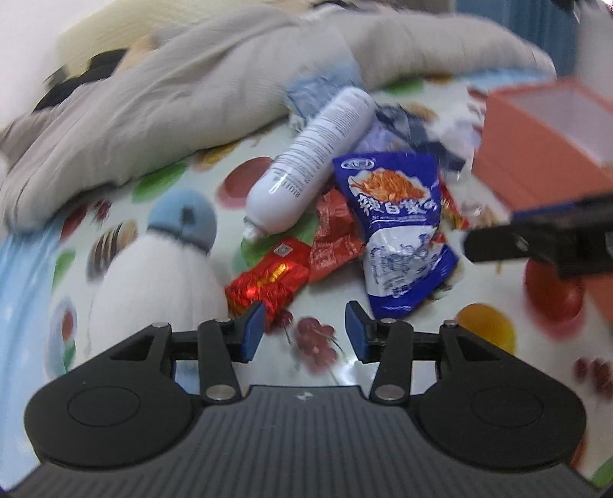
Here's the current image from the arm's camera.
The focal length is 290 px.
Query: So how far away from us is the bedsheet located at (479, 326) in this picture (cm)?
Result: 21.2 cm.
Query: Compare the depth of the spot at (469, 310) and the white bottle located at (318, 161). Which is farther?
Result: The white bottle located at (318, 161).
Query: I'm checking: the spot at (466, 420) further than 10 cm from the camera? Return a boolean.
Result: False
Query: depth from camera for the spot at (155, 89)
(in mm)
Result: 376 mm.
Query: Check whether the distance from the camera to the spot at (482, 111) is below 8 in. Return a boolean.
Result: False
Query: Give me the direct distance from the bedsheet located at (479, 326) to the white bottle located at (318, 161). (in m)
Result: 0.226 m.
